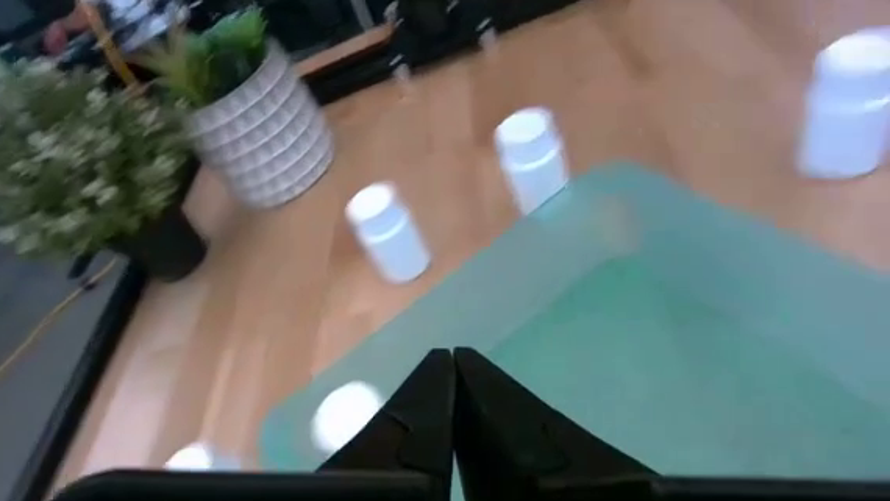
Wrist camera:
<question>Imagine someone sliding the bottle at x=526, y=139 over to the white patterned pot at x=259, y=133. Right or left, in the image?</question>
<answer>left</answer>
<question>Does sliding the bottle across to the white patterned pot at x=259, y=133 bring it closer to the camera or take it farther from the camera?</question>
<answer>farther</answer>
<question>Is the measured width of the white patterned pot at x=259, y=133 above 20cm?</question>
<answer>no</answer>
